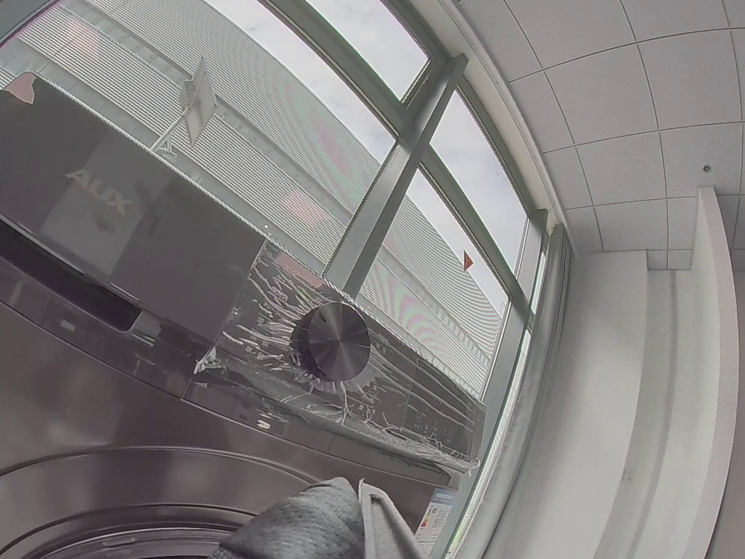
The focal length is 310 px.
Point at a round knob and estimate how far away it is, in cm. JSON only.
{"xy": [331, 337], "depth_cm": 22.1}
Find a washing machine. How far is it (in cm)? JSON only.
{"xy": [97, 372], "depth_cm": 14.5}
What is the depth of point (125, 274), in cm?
14.5
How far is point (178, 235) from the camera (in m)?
0.167
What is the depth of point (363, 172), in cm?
128.6
